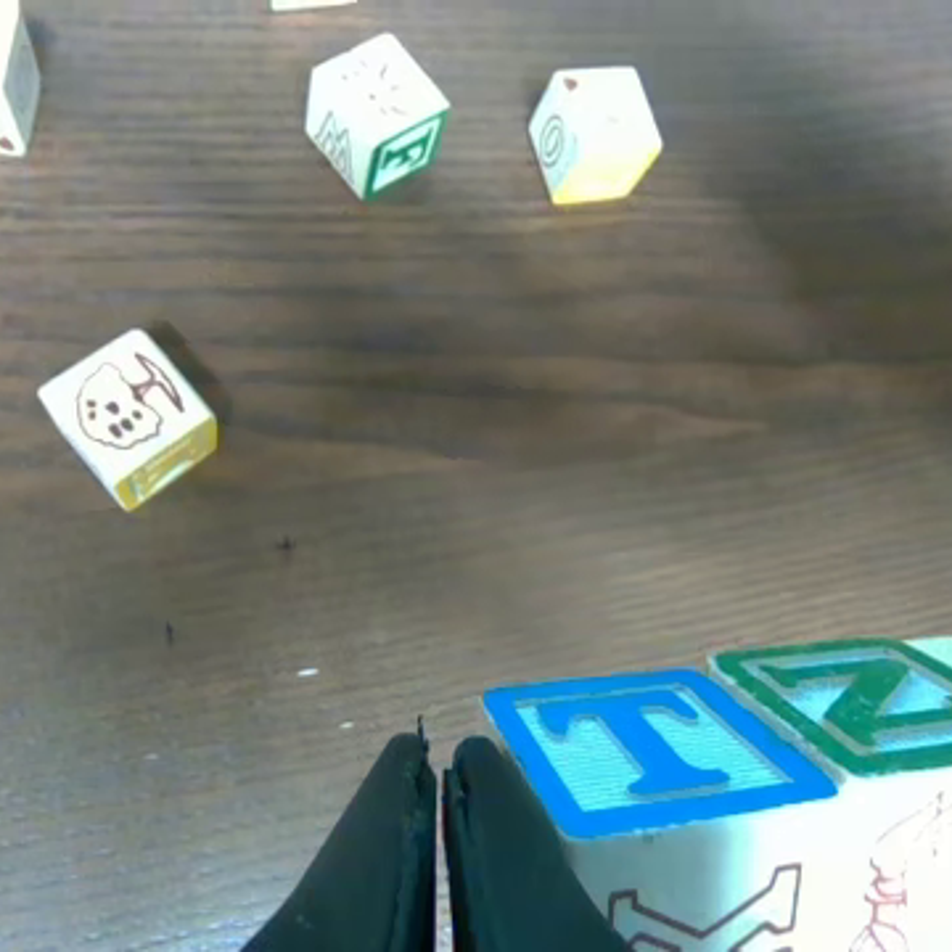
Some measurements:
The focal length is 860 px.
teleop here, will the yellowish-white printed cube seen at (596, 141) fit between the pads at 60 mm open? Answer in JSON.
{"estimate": true}
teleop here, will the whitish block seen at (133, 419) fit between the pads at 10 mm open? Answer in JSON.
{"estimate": false}
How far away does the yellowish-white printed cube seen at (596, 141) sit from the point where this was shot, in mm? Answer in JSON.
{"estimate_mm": 265}
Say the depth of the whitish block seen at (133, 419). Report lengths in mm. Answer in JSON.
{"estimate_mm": 210}
